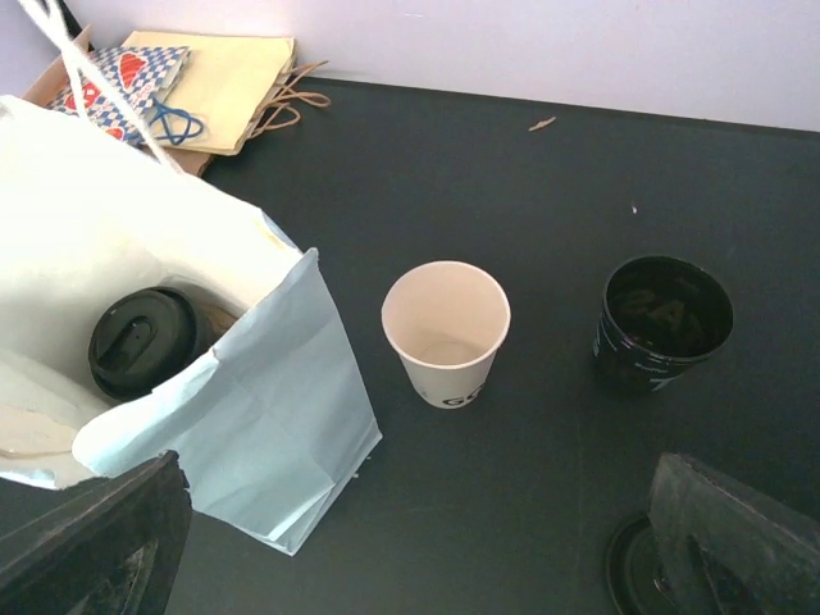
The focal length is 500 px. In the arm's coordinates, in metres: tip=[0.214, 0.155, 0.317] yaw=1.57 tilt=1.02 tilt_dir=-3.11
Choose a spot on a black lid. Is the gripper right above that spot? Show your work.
Black lid: at (144, 340)
Going straight down, the gripper lands at: (447, 589)
Error right in the picture ≈ -0.204 m
Error up in the picture ≈ 0.147 m
Picture right, in the arm's axes = (cos(yaw), sin(yaw)) = (cos(1.57), sin(1.57)) = (0.001, 1.000)
Picture up, in the arm's axes = (-sin(yaw), cos(yaw)) = (-1.000, 0.001)
Move = error right * picture right + error up * picture up = -0.204 * (0.001, 1.000) + 0.147 * (-1.000, 0.001) = (-0.147, -0.204) m
New position = tip + move = (0.214, 0.155) + (-0.147, -0.204) = (0.067, -0.049) m
Distance to move = sqrt((-0.147)^2 + (-0.204)^2) = 0.251 m
Lined up (within 0.02 m)? 0.251 >= 0.02, so no
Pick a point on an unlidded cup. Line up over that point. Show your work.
Unlidded cup: at (668, 317)
Going straight down, the gripper lands at: (447, 589)
Error right in the picture ≈ 0.184 m
Error up in the picture ≈ 0.186 m
Picture right, in the arm's axes = (cos(yaw), sin(yaw)) = (cos(1.57), sin(1.57)) = (0.001, 1.000)
Picture up, in the arm's axes = (-sin(yaw), cos(yaw)) = (-1.000, 0.001)
Move = error right * picture right + error up * picture up = 0.184 * (0.001, 1.000) + 0.186 * (-1.000, 0.001) = (-0.186, 0.184) m
New position = tip + move = (0.214, 0.155) + (-0.186, 0.184) = (0.028, 0.339) m
Distance to move = sqrt((-0.186)^2 + 0.184^2) = 0.262 m
Lined up to begin with (within 0.02 m)? 0.262 >= 0.02, so no
